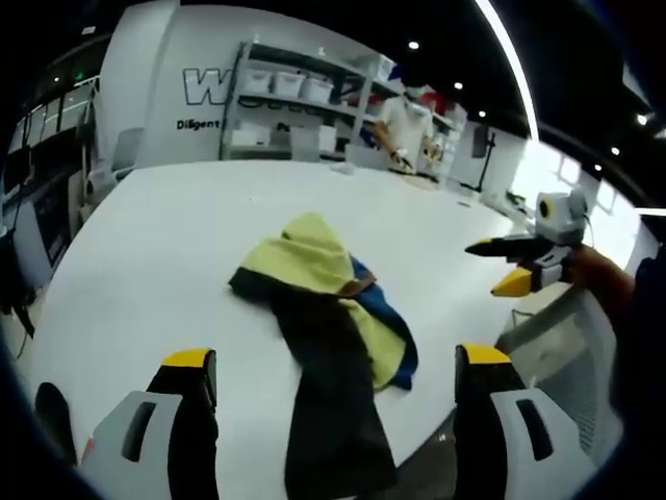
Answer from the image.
Q1. Of the spot at x=403, y=97 and the white desk at x=156, y=229, which has the smaller depth?
A1. The white desk at x=156, y=229

Q2. How far do you reckon the spot at x=496, y=196 is from the white desk at x=156, y=229 (inches)? A rough figure will do.
A2. 168 inches

Q3. Please compare the spot at x=496, y=196 and the spot at x=481, y=271 and say which is nearer to the camera.
A3. The spot at x=481, y=271

Q4. distance from camera to the spot at x=453, y=90 (inches)? A rough figure will do.
A4. 135 inches

Q5. the depth at the spot at x=277, y=277 (inches)? A rough figure will do.
A5. 10 inches

Q6. How far does the spot at x=281, y=283 lie from the point of view of this shot (inches)? A rough figure will do.
A6. 10 inches

